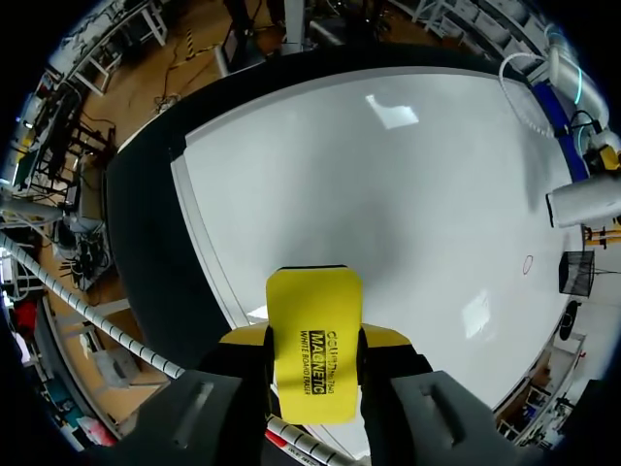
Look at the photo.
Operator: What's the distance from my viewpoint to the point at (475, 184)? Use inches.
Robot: The camera is 6.8 inches from the point at (475, 184).
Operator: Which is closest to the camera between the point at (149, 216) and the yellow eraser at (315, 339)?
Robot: Going with the yellow eraser at (315, 339).
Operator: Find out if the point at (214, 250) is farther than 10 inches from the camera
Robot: No
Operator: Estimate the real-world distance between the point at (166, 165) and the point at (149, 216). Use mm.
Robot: Straight line: 55 millimeters.
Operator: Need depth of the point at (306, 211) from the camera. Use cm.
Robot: 16.2 centimeters.
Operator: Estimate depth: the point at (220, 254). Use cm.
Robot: About 15.7 centimeters from the camera.
